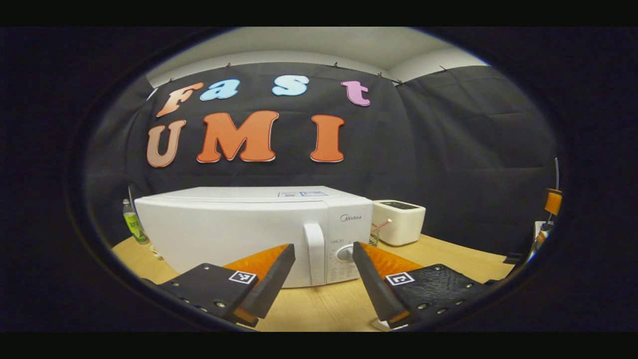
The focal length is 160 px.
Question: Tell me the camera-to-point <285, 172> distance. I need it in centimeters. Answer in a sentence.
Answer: Point <285, 172> appears at a camera distance of 62.9cm.

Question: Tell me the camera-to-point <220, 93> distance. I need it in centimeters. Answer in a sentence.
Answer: Point <220, 93> appears at a camera distance of 53.7cm.

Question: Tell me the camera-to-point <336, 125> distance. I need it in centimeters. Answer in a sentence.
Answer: Point <336, 125> appears at a camera distance of 67.6cm.

